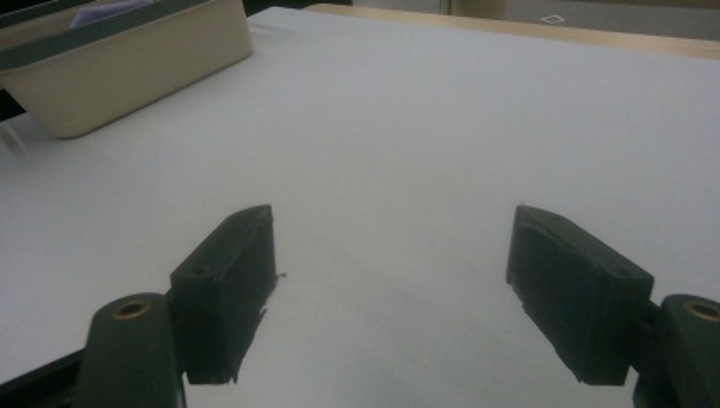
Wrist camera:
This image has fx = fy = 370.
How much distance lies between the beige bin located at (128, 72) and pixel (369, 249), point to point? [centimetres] 32.9 cm
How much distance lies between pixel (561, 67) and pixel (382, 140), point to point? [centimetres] 19.0 cm
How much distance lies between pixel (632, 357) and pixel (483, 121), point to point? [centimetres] 24.8 cm
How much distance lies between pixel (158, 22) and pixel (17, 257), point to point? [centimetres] 25.4 cm
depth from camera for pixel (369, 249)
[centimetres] 21.5 cm
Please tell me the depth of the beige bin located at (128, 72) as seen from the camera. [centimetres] 37.2 cm
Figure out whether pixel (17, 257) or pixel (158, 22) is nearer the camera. pixel (17, 257)
